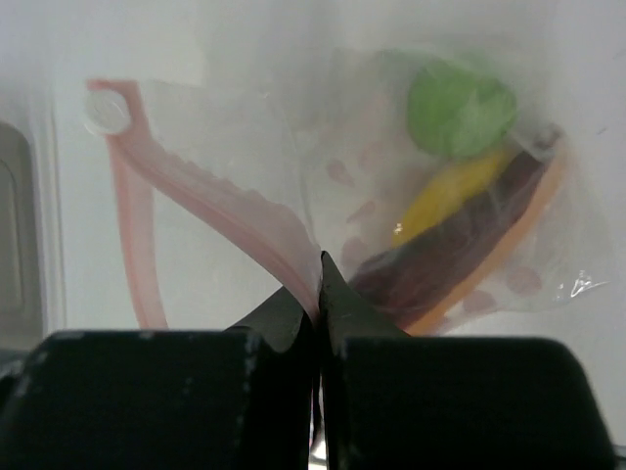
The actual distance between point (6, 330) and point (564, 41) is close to 23.7 inches.
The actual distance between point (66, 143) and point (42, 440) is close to 17.6 inches.
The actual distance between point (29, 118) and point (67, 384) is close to 18.9 inches.
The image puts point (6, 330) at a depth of 15.6 inches.
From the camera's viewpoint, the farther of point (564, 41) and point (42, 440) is point (564, 41).
